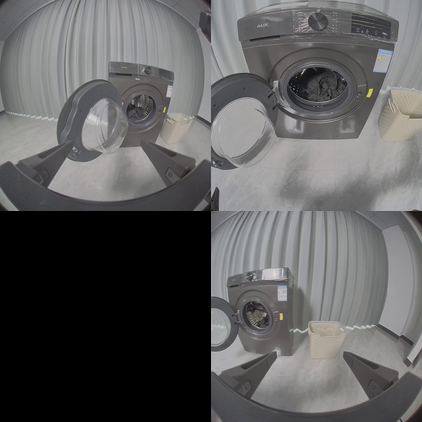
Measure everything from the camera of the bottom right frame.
From the viewpoint of this shot, is the surface at 276,322 under 100 centimeters away? Reply YES or NO.
YES.
the depth at the surface at 315,360? Round it.
71 centimeters from the camera.
what is distance of the laundry basket at 326,339 to the camera
Round it.
Its depth is about 63 centimeters.
Is the surface at 332,354 more remote from the camera than the surface at 301,368? Reply YES or NO.
YES.
I want to know how far the surface at 272,292 is from the camera. Round it.
The surface at 272,292 sits about 44 centimeters away.
